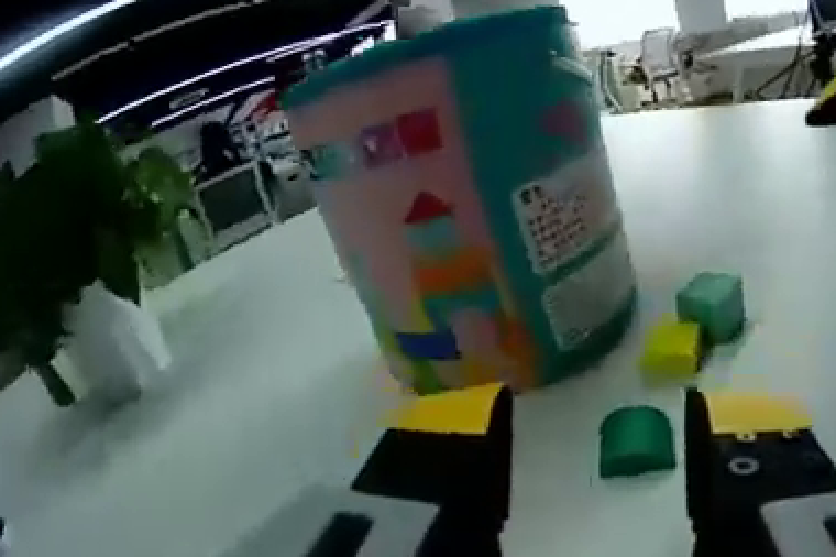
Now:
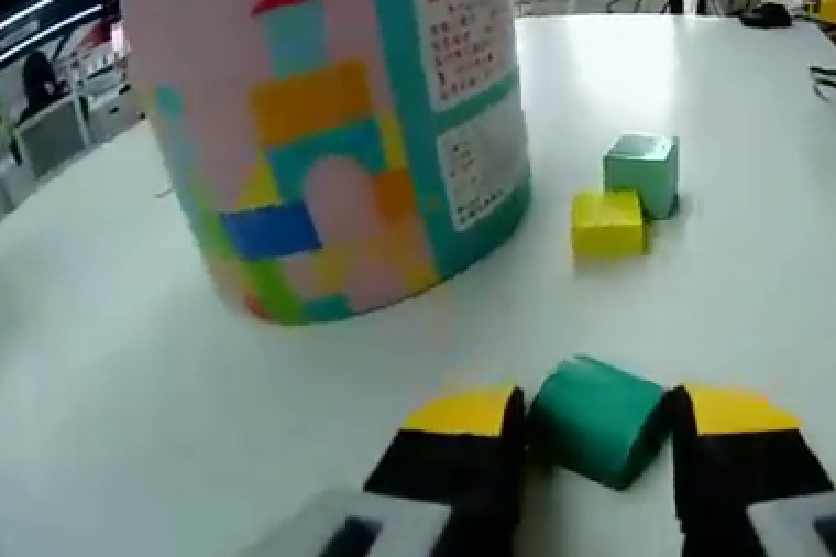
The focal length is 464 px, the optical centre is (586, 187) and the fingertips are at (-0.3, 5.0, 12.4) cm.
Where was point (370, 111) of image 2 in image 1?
[490, 281]
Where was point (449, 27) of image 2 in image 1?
[544, 218]
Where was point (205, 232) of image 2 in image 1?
[383, 337]
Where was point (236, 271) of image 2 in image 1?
[405, 364]
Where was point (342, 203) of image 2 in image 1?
[475, 335]
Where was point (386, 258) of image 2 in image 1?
[505, 369]
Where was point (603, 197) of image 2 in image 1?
[676, 325]
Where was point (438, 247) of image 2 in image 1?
[545, 364]
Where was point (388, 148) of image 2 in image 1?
[505, 304]
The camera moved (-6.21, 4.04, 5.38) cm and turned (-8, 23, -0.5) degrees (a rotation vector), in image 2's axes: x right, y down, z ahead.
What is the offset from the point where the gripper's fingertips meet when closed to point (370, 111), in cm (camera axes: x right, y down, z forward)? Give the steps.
Same point in image 1: (490, 281)
Lens distortion: too large to triangulate
Estimated depth ≈ 13.7 cm
Right of the camera ≈ -7.0 cm
Down from the camera ≈ -2.5 cm
Offset = (right, down, depth) - fingertips = (-7.0, -2.5, 13.7) - (-0.3, 5.0, 12.4) = (-6.7, -7.5, 1.3) cm
Between the fingers? no
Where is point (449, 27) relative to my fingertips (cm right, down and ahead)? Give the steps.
Same point in image 1: (544, 218)
Lens distortion: too large to triangulate
Estimated depth ≈ 14.9 cm
Right of the camera ≈ -4.7 cm
Down from the camera ≈ -5.5 cm
Offset = (right, down, depth) - fingertips = (-4.7, -5.5, 14.9) - (-0.3, 5.0, 12.4) = (-4.4, -10.5, 2.5) cm
Between the fingers? no
